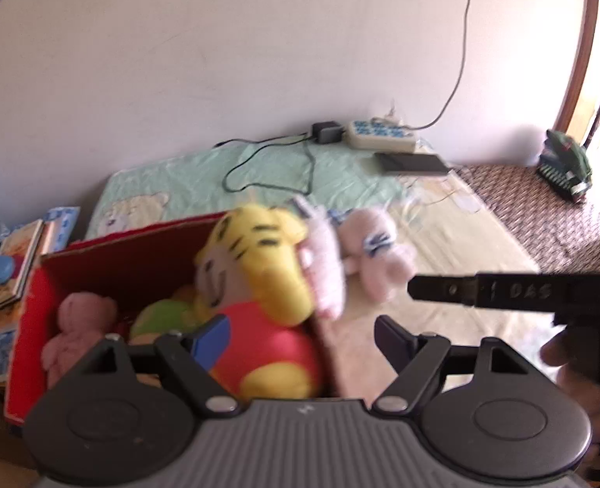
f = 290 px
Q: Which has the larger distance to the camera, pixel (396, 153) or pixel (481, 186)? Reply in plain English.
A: Of pixel (396, 153) and pixel (481, 186), the one farther from the camera is pixel (481, 186).
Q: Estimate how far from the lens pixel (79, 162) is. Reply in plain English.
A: Relative to the camera, pixel (79, 162) sits at a depth of 536 millimeters.
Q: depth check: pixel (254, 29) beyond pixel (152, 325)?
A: Yes.
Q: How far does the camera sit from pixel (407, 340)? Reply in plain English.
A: In camera coordinates, pixel (407, 340) has a depth of 106 millimeters.
